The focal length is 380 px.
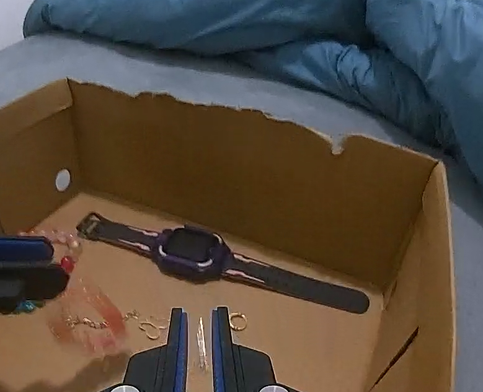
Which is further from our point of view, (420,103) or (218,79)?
(218,79)

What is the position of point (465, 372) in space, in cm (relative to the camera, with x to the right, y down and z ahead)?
(16.2, 11.8, 21.4)

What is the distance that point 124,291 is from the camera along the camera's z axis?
25.0cm

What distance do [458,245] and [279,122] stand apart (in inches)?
8.74

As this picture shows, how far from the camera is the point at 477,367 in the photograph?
216 mm

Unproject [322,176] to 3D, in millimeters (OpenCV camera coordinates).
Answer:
(53, -13, 246)

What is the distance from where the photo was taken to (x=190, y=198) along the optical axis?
30.0 cm

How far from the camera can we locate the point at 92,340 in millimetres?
215

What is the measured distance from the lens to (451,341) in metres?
0.11

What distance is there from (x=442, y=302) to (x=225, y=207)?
7.40 inches

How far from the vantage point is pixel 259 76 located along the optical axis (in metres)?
0.64

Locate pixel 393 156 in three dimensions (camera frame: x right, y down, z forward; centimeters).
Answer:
(9.3, -2.5, 22.0)

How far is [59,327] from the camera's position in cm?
21.8

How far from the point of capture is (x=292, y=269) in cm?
27.9

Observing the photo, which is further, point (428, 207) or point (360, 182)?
point (360, 182)

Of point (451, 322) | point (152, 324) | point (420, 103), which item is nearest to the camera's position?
point (451, 322)

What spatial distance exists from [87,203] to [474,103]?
0.39 meters

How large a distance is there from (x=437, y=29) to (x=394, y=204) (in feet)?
0.80

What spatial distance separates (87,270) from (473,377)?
0.29 meters

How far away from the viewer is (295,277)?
0.27 metres

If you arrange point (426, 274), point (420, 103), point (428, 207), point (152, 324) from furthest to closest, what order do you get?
point (420, 103)
point (152, 324)
point (428, 207)
point (426, 274)

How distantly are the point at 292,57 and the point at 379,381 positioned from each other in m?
0.54

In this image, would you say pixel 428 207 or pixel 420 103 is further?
pixel 420 103
